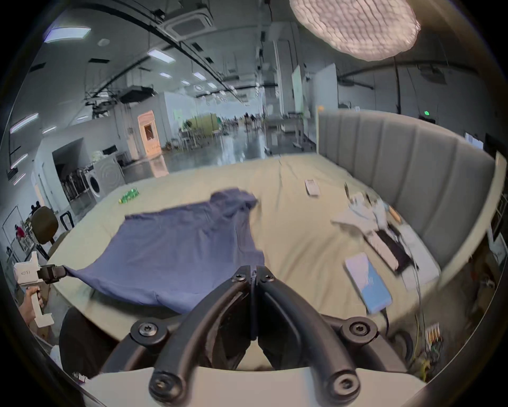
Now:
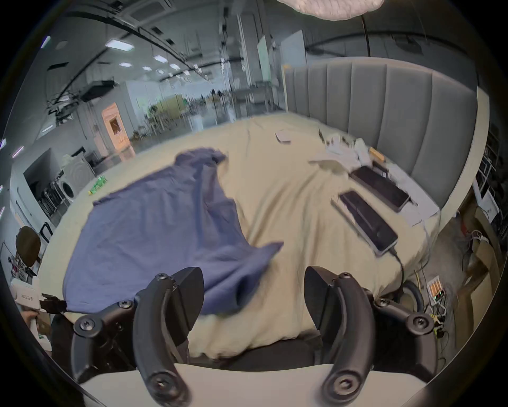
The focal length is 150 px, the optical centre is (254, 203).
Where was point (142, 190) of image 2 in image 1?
[177, 220]
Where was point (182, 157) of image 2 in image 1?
[217, 196]
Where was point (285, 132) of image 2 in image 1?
[314, 183]
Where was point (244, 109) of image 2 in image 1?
[274, 137]
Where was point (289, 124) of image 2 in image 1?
[318, 171]
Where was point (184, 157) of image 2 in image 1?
[219, 196]
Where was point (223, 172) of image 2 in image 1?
[254, 220]
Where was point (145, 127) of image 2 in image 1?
[178, 140]
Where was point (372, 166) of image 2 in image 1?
[387, 228]
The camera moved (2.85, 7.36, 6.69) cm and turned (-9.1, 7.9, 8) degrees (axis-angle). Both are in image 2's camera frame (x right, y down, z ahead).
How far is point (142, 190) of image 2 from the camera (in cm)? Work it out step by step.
Match in image 1: (177, 220)
Lens distortion: too large to triangulate
Depth ≈ 43.5 cm
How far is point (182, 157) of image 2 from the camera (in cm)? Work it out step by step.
Match in image 1: (217, 196)
Lens distortion: too large to triangulate
Depth ≈ 50.8 cm
